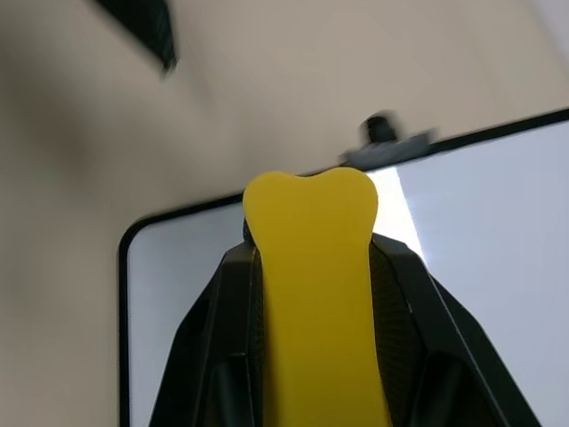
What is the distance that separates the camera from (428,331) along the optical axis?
0.064 metres

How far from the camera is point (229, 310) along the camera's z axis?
69 millimetres

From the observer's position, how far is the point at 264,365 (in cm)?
7.9

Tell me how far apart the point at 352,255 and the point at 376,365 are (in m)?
0.024

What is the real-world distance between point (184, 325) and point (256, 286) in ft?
0.054

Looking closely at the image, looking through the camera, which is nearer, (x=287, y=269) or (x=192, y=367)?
(x=192, y=367)

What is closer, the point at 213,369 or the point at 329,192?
the point at 213,369

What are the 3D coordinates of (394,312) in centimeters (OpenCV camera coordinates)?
(2.1, 1.9, 7.3)

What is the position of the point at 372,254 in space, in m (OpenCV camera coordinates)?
(0.020, 0.009, 0.087)

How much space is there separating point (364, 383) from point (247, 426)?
0.028 m

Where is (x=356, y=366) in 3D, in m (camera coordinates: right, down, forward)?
(0.015, 0.032, 0.080)

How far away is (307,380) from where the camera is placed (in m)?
0.080

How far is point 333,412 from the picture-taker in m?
0.077

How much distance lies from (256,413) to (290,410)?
1.6cm

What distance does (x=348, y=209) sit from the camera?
0.093m

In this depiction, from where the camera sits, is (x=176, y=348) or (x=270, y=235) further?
(x=270, y=235)

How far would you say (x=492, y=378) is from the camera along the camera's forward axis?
0.196ft

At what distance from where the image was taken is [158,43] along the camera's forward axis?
0.376 ft

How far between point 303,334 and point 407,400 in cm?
2.5

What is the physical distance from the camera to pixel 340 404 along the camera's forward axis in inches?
3.06
